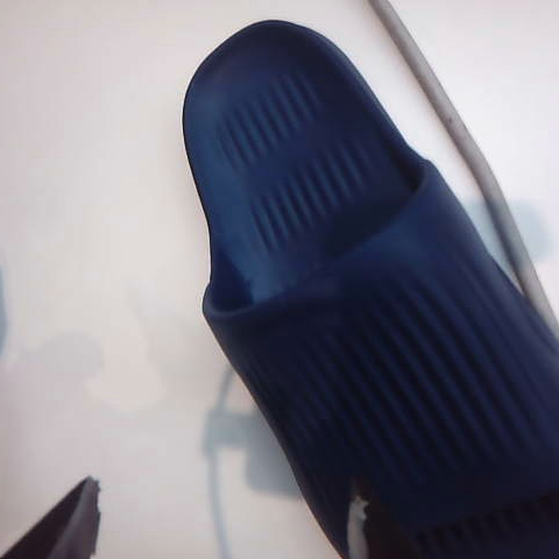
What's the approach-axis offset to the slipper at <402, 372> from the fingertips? The slipper at <402, 372> is 6.1 cm ahead.
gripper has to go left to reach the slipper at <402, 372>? no
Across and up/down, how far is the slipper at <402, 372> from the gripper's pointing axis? Shift 4.6 cm to the right and 2.7 cm down.
